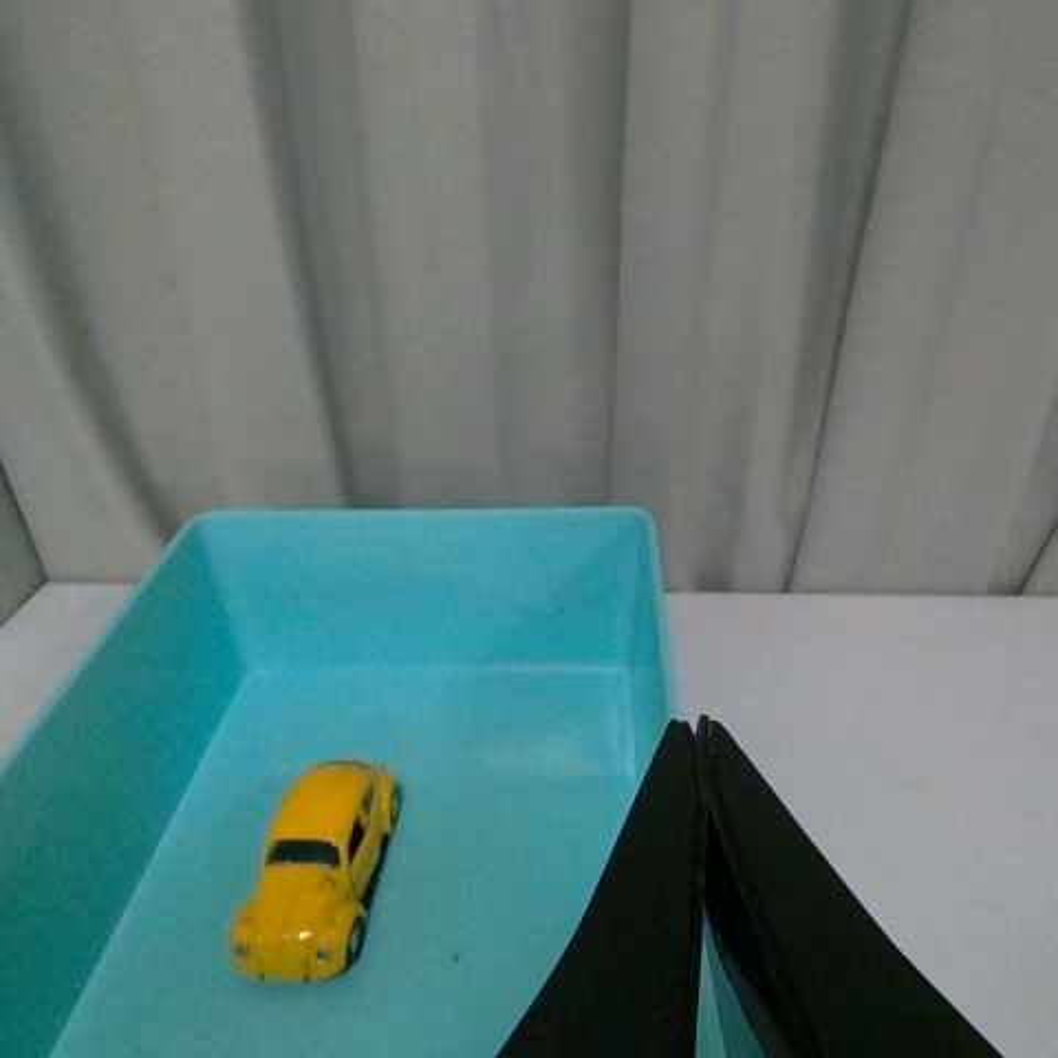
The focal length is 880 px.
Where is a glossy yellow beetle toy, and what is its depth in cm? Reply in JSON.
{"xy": [298, 931], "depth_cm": 33.4}
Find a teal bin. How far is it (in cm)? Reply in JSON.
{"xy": [479, 651], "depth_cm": 50.0}
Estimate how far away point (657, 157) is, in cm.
42.4
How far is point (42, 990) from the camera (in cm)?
32.1
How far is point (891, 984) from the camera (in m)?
0.063
